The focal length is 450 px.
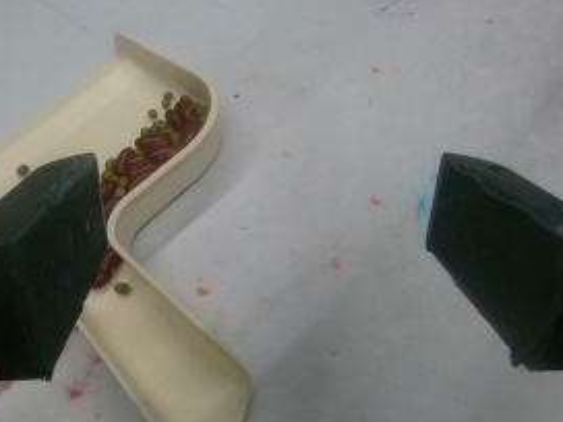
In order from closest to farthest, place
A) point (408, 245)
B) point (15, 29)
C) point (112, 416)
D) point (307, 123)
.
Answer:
point (112, 416)
point (408, 245)
point (307, 123)
point (15, 29)

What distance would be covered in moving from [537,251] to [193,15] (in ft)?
0.750

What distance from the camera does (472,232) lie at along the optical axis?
0.092m

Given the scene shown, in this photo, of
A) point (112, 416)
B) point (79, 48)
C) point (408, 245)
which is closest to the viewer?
point (112, 416)

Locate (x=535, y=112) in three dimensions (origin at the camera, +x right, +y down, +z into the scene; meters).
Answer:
(0.098, -0.038, 0.181)

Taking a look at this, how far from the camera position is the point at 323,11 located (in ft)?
0.777

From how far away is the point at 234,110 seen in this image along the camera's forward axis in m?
0.202

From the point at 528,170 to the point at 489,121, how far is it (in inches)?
1.04

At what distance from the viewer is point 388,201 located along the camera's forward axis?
16.5cm

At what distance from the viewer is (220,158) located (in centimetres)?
18.6

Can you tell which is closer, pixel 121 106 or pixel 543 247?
pixel 543 247

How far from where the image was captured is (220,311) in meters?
0.148

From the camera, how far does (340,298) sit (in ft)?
0.481

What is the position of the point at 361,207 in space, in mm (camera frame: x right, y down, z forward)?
(28, -1, 165)

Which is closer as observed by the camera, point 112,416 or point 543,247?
point 543,247

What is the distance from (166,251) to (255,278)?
0.036 m

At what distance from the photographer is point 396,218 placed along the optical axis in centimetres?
16.1

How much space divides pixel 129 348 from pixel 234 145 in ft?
0.299

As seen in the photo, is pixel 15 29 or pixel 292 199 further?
pixel 15 29

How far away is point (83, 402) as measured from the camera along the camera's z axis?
0.444 ft

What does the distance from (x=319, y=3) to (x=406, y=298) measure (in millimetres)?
170

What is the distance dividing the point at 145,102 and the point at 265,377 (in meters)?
0.142

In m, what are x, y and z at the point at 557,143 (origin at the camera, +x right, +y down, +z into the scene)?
(0.100, -0.025, 0.172)
